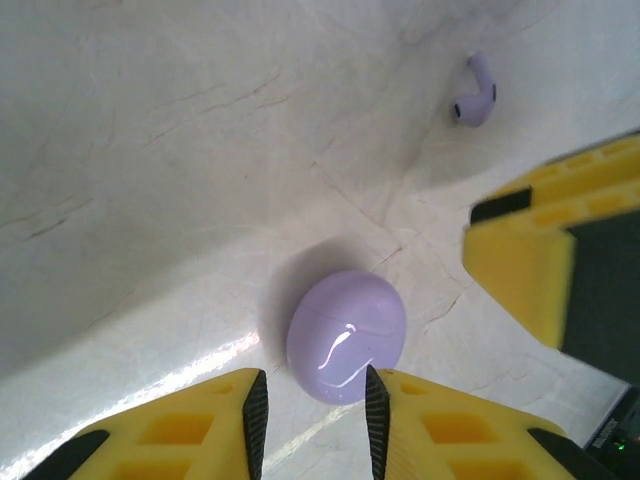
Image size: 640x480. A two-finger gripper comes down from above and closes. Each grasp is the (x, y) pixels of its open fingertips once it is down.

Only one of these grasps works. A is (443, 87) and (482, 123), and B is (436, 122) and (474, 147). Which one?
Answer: A

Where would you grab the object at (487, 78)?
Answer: [[435, 55], [498, 114]]

